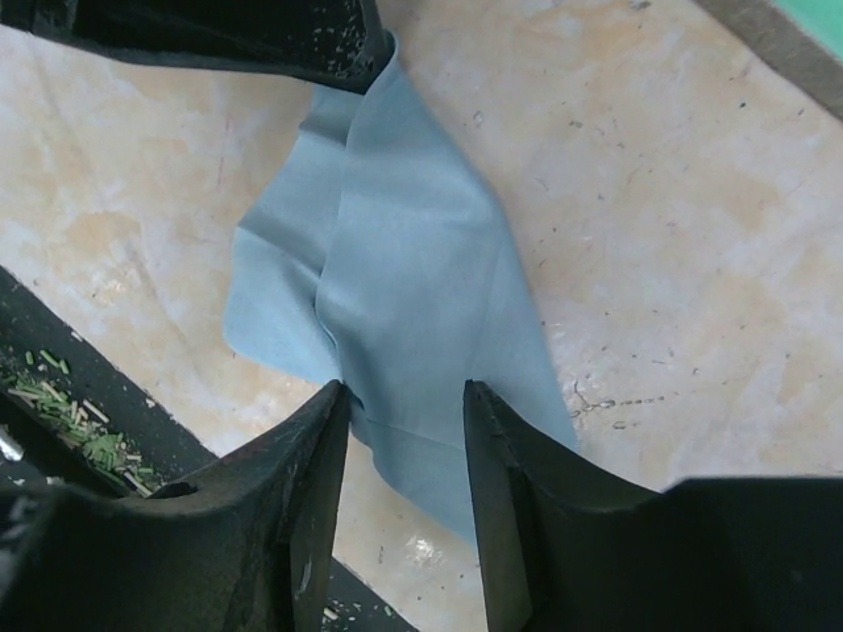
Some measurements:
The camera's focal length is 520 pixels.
Q1. Range to the light-blue cloth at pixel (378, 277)?
A1. roughly 6 inches

